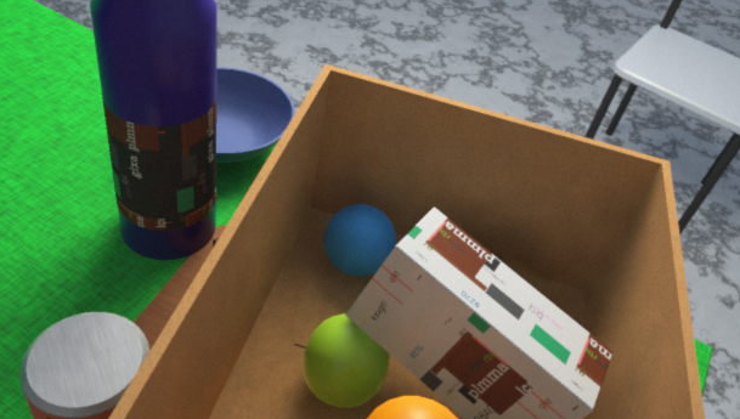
<question>Kindly provide the distance between the can at pixel x=79, y=381 and the ball at pixel x=359, y=239.</question>
<answer>Close to 25.9cm.</answer>
<question>Which is nearer to the camera, would you say: the can at pixel x=79, y=381 or the point at x=335, y=236?</question>
<answer>I'd say the can at pixel x=79, y=381.</answer>
<question>Can you tell how far the box at pixel x=481, y=338 is from the camera?</question>
<answer>Looks like 44.7cm.</answer>
